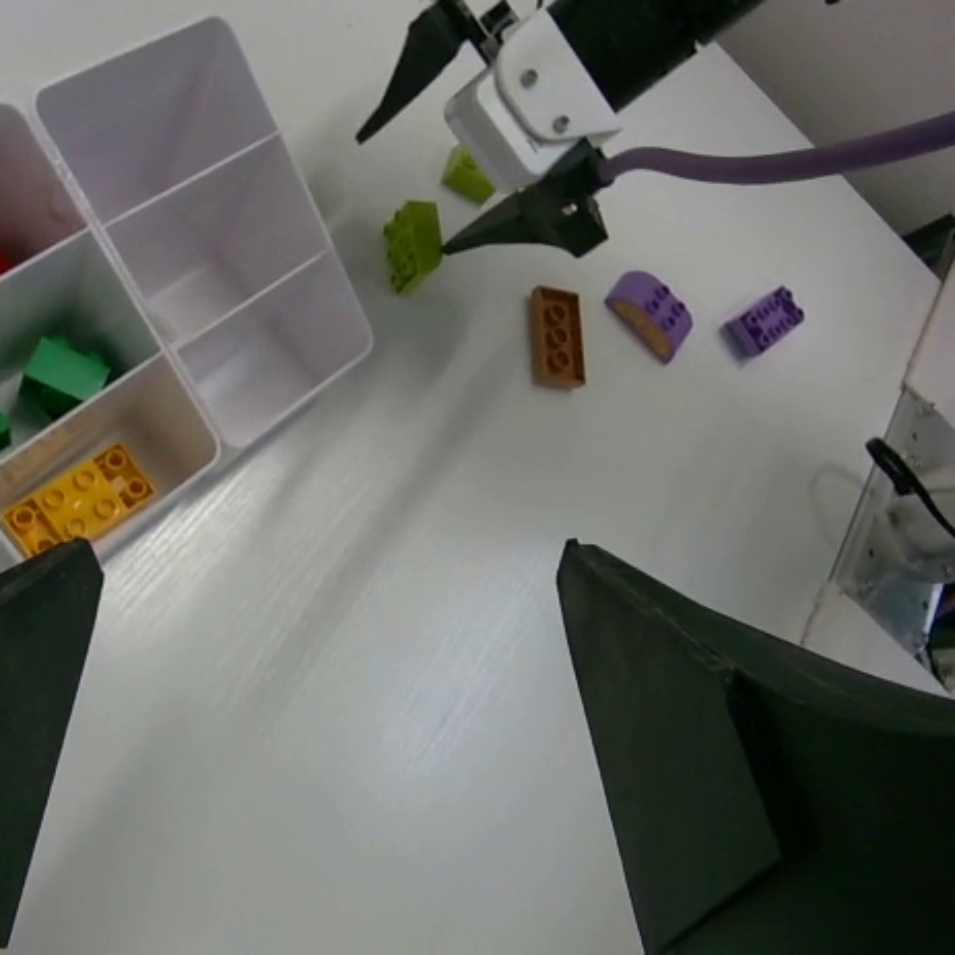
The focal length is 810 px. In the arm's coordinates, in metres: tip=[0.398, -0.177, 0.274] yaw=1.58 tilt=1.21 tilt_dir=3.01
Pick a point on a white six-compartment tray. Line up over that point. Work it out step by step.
White six-compartment tray: pixel (199, 112)
Spot straight below the gripper: (161, 662)
Error right in the picture ≈ -0.009 m, ignoring height (the point only appears right of the landing spot because of the viewpoint)
Error up in the picture ≈ 0.240 m
Picture right, in the arm's axes = (cos(yaw), sin(yaw)) = (cos(1.58), sin(1.58)) = (-0.009, 1.000)
Picture up, in the arm's axes = (-sin(yaw), cos(yaw)) = (-1.000, -0.009)
Move = error right × picture right + error up × picture up = -0.009 × (-0.009, 1.000) + 0.240 × (-1.000, -0.009) = (-0.240, -0.011) m
Goal = tip + move = (0.398, -0.177) + (-0.240, -0.011) = (0.158, -0.188) m
Distance to move = √((-0.240)² + (-0.011)²) = 0.240 m
Lined up before moving (within 0.02 m)? 0.240 ≥ 0.02, so no
